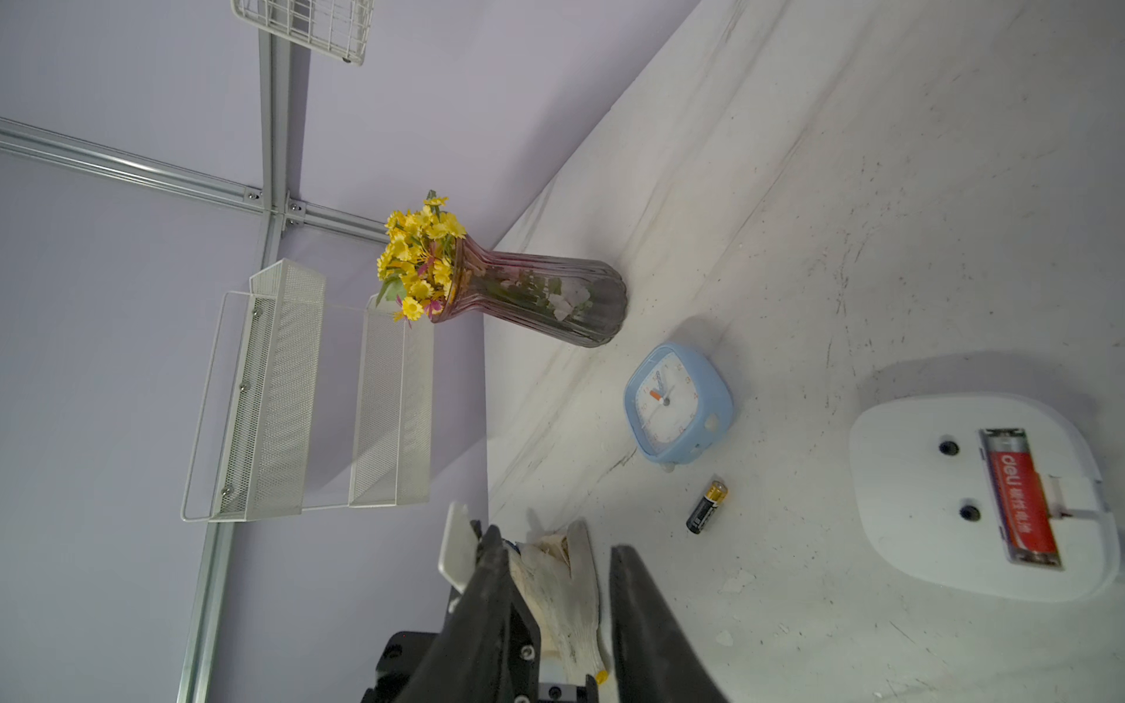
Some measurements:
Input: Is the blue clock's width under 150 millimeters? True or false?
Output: True
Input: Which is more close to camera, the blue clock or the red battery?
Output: The red battery
